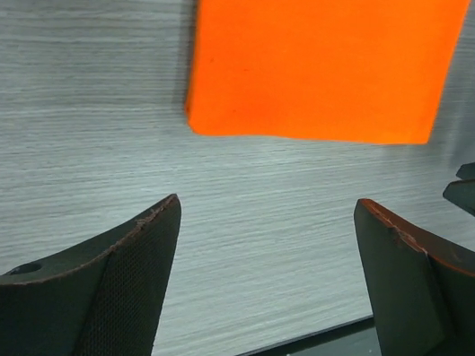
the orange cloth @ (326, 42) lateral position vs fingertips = 1.3 inches right
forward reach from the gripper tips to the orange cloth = 4.5 inches
